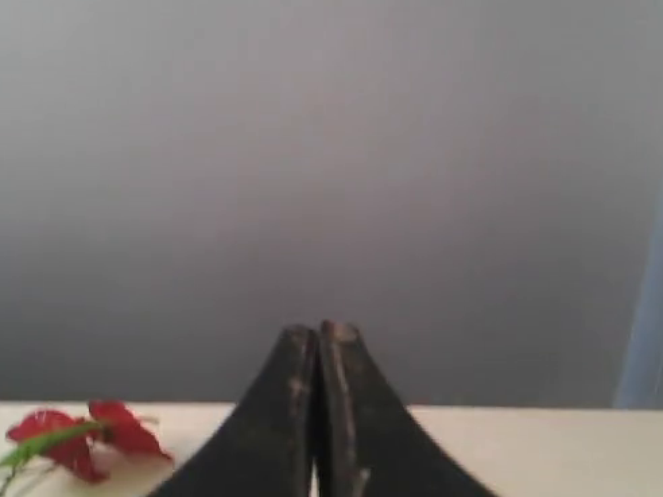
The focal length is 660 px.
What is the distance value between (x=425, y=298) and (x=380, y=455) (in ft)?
3.10

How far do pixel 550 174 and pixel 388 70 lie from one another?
270mm

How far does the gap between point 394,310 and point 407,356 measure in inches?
3.40

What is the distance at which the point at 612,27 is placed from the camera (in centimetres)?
83.6

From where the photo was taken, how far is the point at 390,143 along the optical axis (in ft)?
2.98

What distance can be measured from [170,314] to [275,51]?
17.28 inches

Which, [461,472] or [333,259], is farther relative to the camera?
[333,259]

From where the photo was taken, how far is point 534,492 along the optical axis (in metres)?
0.68

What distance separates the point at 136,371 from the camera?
3.543 feet

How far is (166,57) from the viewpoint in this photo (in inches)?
33.83

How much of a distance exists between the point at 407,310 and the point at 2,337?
24.99 inches

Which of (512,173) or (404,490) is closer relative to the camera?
(404,490)

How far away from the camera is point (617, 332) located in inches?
40.45

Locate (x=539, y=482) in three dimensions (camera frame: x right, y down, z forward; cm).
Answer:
(20.6, 23.1, 68.6)

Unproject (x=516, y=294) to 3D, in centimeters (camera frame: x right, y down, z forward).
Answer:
(27.6, 6.7, 100.5)

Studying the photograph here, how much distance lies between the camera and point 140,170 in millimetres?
932

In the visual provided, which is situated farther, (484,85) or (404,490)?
(484,85)

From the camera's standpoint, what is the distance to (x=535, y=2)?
0.82 metres

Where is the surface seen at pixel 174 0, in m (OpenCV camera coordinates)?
(-0.200, -0.316, 0.826)

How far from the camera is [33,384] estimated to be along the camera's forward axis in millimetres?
1096

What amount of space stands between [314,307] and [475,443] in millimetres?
362
